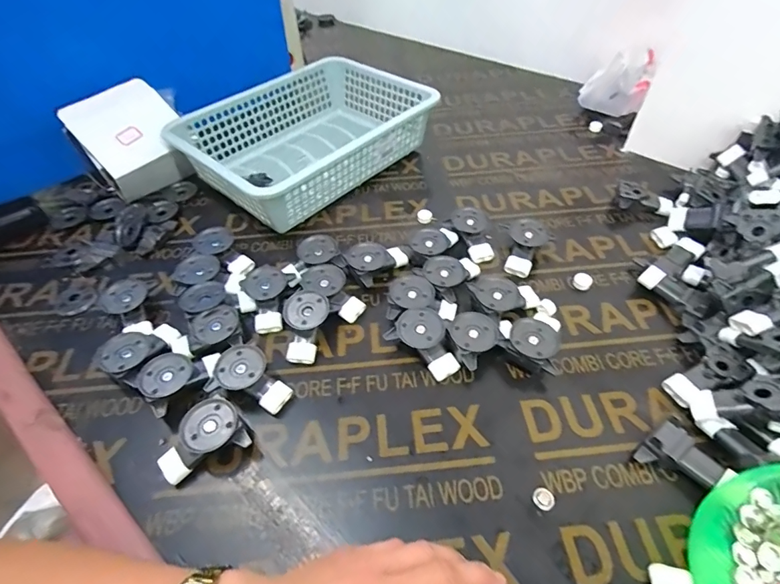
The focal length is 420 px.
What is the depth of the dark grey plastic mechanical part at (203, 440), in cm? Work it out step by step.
Edge pixels: (156, 462), (242, 416)
Physical span ~ 7.7 cm
Span in the image = sqrt((242 - 156)**2 + (462 - 416)**2) = 98 px
Depth = focal length * physical span / span in the image = 420 * 7.7 / 98 = 33.0 cm
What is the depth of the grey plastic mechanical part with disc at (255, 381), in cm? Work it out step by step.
Edge pixels: (214, 365), (293, 393)
Physical span ~ 7.4 cm
Span in the image = sqrt((293 - 214)**2 + (393 - 365)**2) = 84 px
Depth = focal length * physical span / span in the image = 420 * 7.4 / 84 = 37.0 cm
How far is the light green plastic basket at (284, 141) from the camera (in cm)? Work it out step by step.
Edge pixels: (163, 137), (438, 93)
Physical span ~ 38.8 cm
Span in the image = sqrt((438 - 163)**2 + (137 - 93)**2) = 278 px
Depth = focal length * physical span / span in the image = 420 * 38.8 / 278 = 58.6 cm
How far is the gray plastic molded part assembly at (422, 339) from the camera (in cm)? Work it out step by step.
Edge pixels: (397, 318), (460, 368)
Physical span ~ 7.5 cm
Span in the image = sqrt((460 - 397)**2 + (368 - 318)**2) = 80 px
Depth = focal length * physical span / span in the image = 420 * 7.5 / 80 = 39.4 cm
